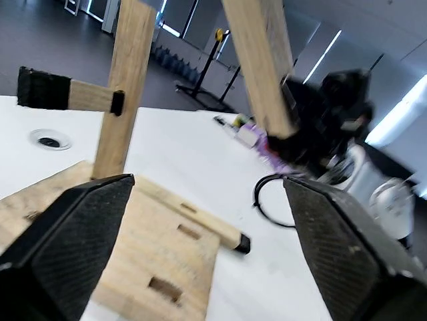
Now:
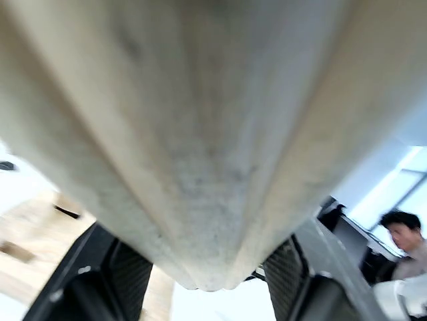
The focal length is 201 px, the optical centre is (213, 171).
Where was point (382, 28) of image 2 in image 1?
out of view
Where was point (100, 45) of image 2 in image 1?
out of view
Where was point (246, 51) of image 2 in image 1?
out of view
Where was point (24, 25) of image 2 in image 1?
out of view
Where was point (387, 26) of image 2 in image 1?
out of view
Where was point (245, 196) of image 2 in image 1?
out of view
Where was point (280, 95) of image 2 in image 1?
out of view
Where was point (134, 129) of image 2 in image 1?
out of view
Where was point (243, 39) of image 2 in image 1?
out of view
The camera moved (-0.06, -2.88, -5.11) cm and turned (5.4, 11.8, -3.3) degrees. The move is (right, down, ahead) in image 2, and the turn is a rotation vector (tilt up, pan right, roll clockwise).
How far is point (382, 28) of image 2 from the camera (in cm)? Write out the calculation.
Match in image 1: out of view, so can't triangulate
Depth ~ 2.9 cm
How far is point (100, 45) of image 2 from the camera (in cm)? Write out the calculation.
Match in image 1: out of view, so can't triangulate
Depth ~ 3.1 cm
